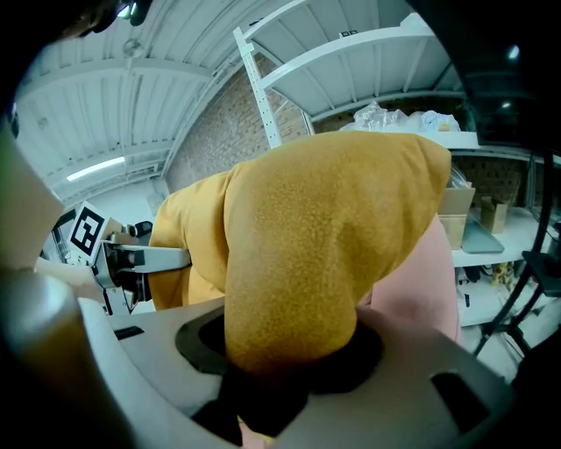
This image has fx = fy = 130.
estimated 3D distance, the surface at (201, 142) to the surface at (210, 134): 1.0 ft
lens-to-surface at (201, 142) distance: 5.7 ft
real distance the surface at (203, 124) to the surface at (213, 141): 1.3 ft
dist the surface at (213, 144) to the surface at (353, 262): 7.2 ft
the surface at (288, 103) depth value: 3.1 ft
